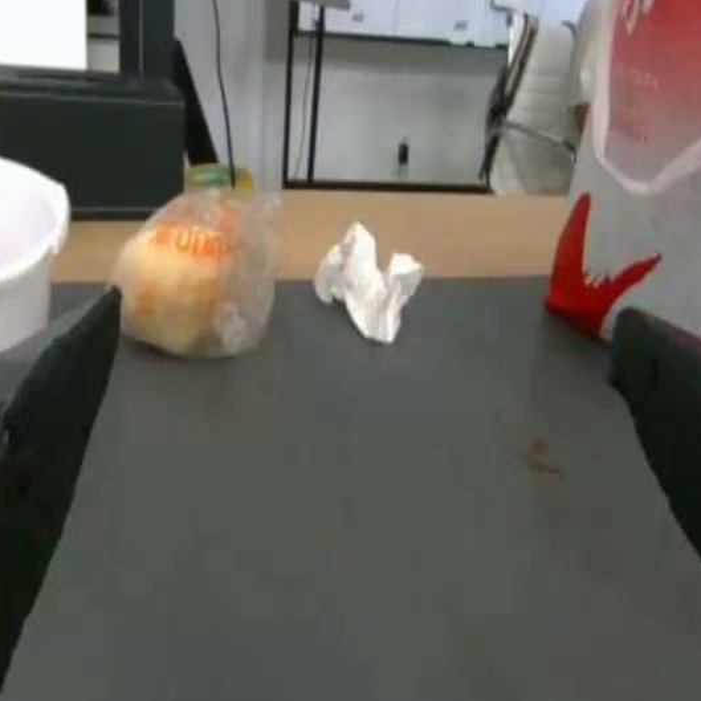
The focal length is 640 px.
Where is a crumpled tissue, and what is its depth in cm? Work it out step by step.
Position in the image: (370, 280)
Edge pixels: (325, 255), (404, 307)
Apparent size = √((404 − 325)² + (307 − 255)²) = 95 px
Actual size ≈ 6.9 cm
Depth = focal length × actual size ÷ apparent size = 640 × 6.9 ÷ 95 = 46.5 cm
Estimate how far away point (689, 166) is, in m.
0.349
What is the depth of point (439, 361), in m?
0.451
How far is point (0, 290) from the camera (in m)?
0.239
